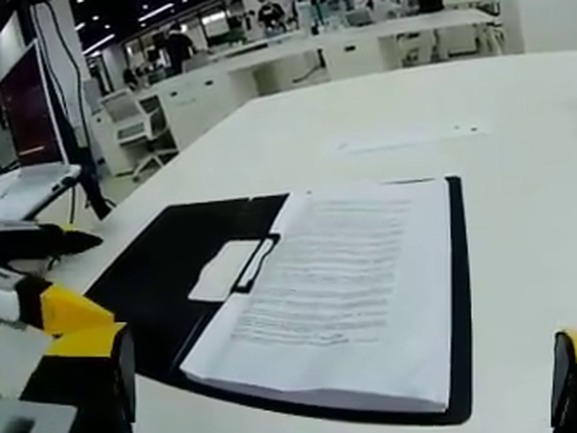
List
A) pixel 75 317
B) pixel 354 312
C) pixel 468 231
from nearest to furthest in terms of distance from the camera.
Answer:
pixel 75 317 → pixel 354 312 → pixel 468 231

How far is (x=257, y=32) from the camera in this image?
5456mm

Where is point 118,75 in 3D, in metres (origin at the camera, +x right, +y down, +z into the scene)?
(-2.905, -2.243, 5.321)

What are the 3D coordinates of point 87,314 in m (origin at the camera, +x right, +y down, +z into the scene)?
(-0.125, 0.063, 0.197)

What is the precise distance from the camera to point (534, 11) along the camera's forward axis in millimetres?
1847

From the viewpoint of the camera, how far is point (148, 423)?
0.259 m

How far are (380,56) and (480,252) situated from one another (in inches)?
86.11

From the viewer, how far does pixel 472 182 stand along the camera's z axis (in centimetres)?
40.4

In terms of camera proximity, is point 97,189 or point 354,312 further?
point 97,189

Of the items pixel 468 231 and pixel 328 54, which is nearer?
pixel 468 231

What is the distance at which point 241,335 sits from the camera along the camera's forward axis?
30.8 cm

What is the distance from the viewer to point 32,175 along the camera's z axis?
0.666 m

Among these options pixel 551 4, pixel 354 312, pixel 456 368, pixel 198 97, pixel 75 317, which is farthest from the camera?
pixel 198 97

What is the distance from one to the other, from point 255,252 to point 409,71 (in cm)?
81.7

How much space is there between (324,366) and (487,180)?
30.0 cm

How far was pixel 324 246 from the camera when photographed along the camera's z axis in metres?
0.379

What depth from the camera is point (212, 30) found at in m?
5.518

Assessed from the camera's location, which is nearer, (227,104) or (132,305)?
(132,305)

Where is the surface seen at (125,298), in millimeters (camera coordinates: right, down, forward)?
(-209, 107, 428)

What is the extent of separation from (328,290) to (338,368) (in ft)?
0.298

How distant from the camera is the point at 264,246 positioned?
42.1 cm

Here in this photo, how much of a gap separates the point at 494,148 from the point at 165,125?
3.241m

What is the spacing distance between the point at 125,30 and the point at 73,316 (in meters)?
6.354
